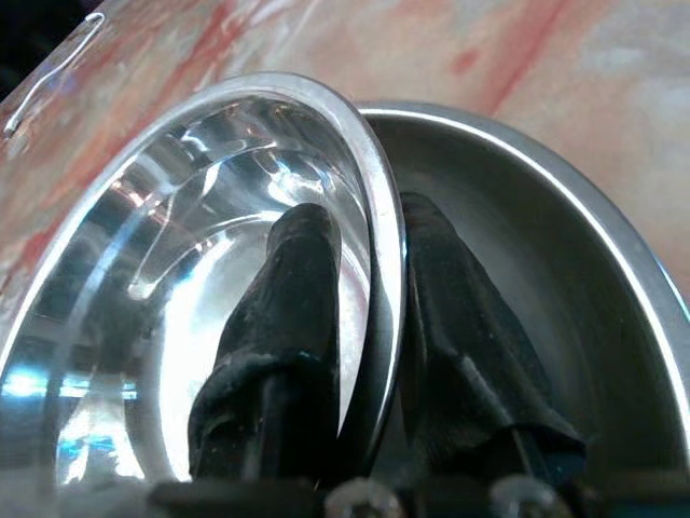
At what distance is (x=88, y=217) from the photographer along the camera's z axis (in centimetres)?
15.4

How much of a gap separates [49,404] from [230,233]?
8.2cm

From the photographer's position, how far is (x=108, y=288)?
0.529 feet

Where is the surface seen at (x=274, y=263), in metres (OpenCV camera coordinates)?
(-0.011, 0.002, 0.071)

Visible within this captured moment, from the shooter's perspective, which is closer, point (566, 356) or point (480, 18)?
point (566, 356)

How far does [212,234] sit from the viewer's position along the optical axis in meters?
0.159

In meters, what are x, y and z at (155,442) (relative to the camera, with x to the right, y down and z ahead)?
(-0.064, 0.063, 0.145)

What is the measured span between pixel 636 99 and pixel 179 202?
0.148 m

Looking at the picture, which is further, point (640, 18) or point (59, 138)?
point (59, 138)

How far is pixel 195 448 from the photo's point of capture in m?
0.061

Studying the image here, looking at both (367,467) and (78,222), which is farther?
(78,222)

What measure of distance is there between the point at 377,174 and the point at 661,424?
6.6 cm

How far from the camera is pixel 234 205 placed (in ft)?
0.501

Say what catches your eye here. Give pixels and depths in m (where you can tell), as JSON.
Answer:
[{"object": "bowl", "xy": [174, 248], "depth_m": 0.162}, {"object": "plate", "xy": [539, 248]}]

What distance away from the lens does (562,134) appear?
12.3 cm

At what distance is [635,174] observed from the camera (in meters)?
0.104

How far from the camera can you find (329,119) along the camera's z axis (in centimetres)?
9.8

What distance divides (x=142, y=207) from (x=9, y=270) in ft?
0.726
